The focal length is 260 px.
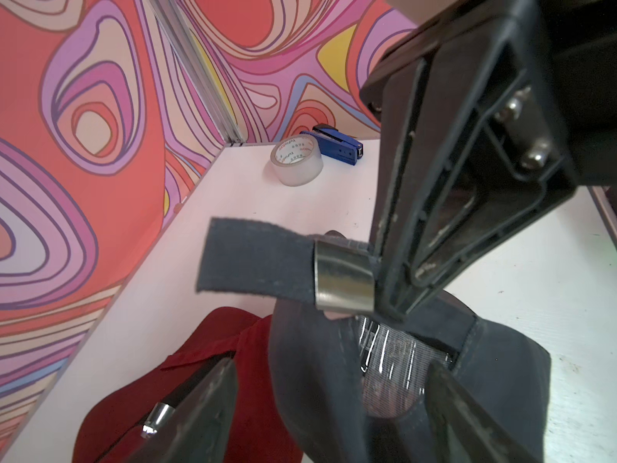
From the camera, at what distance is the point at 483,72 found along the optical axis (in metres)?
0.066

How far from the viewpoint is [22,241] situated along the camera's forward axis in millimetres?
393

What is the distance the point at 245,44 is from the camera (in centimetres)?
55.3

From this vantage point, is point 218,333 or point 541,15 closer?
point 541,15

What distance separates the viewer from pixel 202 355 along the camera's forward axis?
33.2 centimetres

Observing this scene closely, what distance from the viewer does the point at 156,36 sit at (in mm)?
546

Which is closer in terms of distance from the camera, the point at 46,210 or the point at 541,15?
the point at 541,15

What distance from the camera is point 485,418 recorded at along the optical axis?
0.208 ft

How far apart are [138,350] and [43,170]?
28.4 cm

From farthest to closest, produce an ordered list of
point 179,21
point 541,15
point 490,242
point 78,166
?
point 179,21 → point 78,166 → point 490,242 → point 541,15

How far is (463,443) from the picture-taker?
6.4cm

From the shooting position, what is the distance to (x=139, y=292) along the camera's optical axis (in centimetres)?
46.0

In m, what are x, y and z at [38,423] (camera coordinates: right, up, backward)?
(-0.351, -0.235, -0.369)

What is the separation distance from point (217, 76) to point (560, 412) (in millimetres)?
787

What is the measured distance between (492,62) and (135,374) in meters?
0.472

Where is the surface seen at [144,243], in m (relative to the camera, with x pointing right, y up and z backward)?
(-0.325, -0.022, -0.541)

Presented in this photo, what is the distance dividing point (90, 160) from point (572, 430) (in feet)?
2.299

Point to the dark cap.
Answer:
[508, 372]
